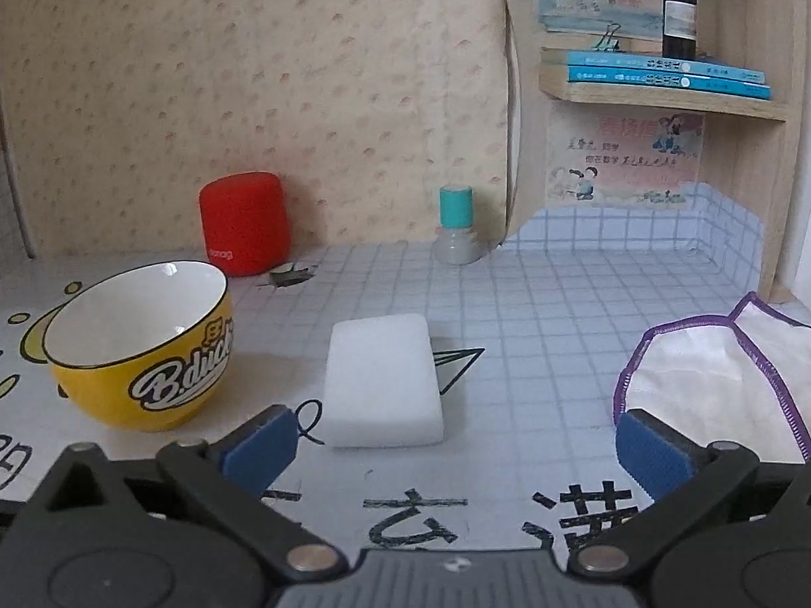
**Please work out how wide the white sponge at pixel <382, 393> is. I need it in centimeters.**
6.6 cm

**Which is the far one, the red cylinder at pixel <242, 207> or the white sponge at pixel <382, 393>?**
the red cylinder

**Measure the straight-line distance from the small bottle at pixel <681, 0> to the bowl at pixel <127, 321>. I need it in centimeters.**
46.4 cm

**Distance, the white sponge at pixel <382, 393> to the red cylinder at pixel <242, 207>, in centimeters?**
27.1 cm

